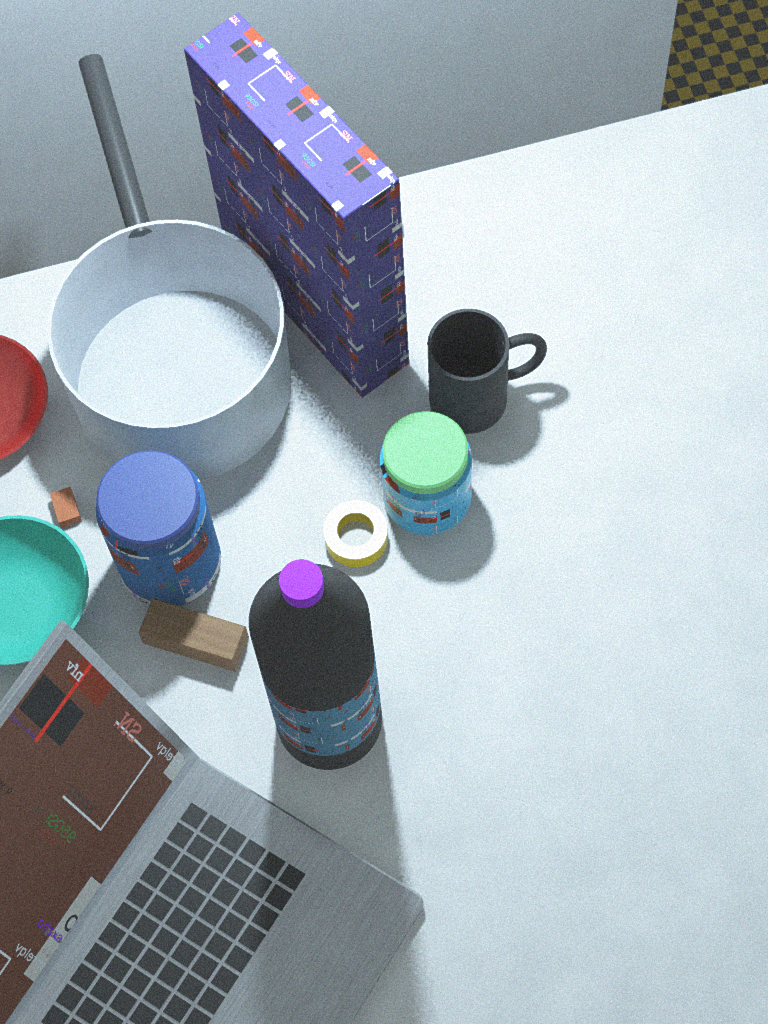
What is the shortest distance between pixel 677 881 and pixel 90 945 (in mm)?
468

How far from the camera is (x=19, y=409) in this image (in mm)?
1765

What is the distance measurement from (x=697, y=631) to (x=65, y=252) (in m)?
0.994

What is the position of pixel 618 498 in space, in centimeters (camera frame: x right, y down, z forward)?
(20.3, -1.2, 171.4)

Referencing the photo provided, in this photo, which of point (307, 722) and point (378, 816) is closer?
point (307, 722)

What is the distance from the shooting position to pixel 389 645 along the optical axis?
5.469 feet

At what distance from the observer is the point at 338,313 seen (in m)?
1.658

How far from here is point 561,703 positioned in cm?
164.1

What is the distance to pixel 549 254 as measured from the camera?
5.952 ft

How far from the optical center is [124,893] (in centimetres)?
157.8

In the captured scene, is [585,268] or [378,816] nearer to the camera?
[378,816]

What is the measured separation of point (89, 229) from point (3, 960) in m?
1.021

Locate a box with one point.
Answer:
(304, 201)

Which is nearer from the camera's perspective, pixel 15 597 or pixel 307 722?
pixel 307 722

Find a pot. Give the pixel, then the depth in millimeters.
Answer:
(168, 328), 1793 millimeters

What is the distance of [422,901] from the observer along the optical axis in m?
1.568

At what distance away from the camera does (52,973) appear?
155.5 cm

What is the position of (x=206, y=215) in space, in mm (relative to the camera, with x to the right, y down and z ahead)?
(-208, -347, 2323)

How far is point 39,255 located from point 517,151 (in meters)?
0.689
